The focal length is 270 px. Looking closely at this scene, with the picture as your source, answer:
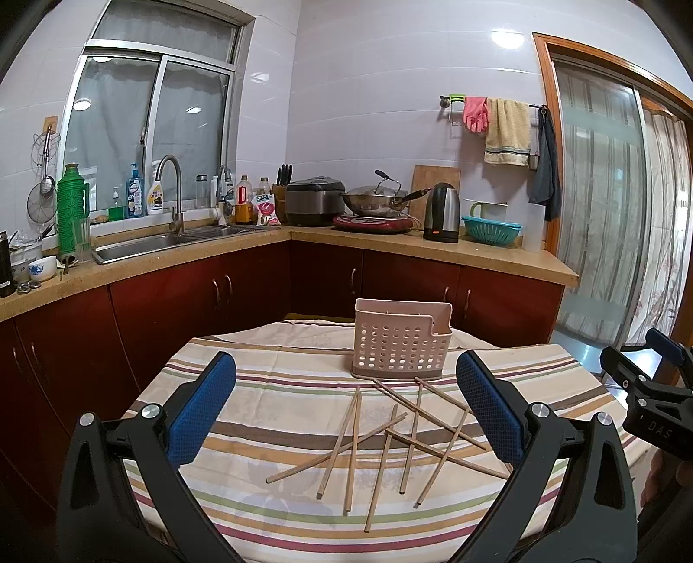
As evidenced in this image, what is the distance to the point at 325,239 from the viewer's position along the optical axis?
1.06m

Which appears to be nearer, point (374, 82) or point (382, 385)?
point (382, 385)

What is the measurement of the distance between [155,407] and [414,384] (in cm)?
48.3

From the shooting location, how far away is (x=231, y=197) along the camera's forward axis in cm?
130.7

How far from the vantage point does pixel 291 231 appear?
3.736ft

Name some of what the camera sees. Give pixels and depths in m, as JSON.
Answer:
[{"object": "beige perforated utensil holder", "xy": [400, 341], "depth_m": 0.462}, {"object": "striped tablecloth", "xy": [277, 389], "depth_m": 0.446}]

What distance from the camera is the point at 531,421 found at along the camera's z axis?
6.1 cm

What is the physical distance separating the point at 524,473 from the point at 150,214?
1.49 m

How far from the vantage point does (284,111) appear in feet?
5.41

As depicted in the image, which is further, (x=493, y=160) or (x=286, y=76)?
(x=286, y=76)

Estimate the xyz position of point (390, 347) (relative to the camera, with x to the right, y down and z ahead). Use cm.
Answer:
(8.0, 12.3, 46.8)

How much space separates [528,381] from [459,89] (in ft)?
4.69

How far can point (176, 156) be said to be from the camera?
4.102 feet

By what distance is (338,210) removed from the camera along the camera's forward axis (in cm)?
130.0

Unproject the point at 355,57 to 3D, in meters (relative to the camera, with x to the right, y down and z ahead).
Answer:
(0.061, -1.479, 1.318)

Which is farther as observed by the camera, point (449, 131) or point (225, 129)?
point (225, 129)

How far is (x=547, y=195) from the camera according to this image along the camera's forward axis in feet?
3.07

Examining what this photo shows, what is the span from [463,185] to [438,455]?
129.0 centimetres
